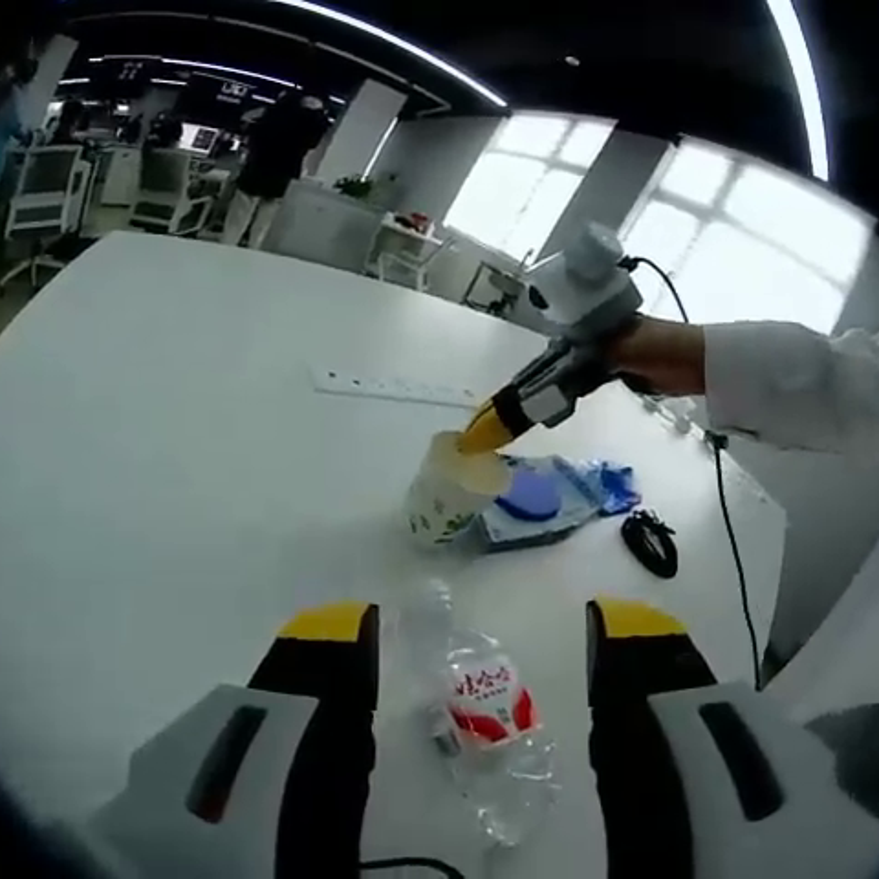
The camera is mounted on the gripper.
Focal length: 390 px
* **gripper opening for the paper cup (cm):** 5.6
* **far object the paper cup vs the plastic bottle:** paper cup
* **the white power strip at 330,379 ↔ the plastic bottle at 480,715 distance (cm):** 40.1
